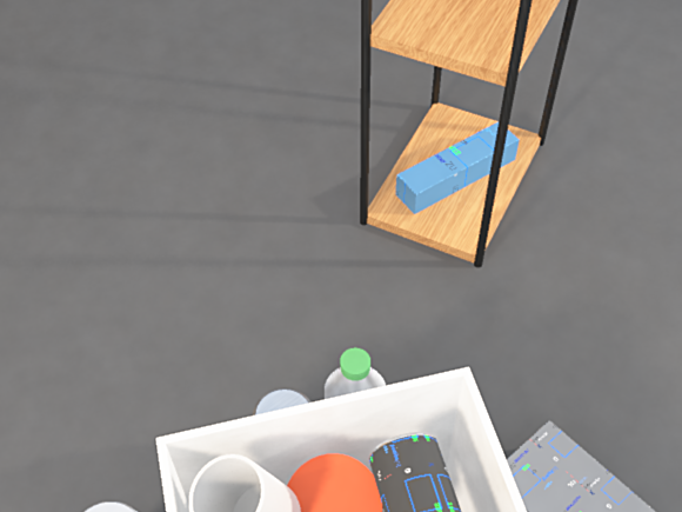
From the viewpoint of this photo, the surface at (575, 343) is 112.9 centimetres away.
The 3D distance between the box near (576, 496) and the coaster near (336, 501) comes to 26.7 centimetres.
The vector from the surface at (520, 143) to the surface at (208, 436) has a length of 70.7 centimetres.
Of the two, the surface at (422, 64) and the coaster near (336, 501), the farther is the surface at (422, 64).
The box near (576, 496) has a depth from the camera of 93.9 centimetres.
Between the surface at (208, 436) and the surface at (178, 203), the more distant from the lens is the surface at (178, 203).
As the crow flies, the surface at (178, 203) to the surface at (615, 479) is 68.8 centimetres.
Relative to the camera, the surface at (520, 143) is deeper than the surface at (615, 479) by 36.6 centimetres.
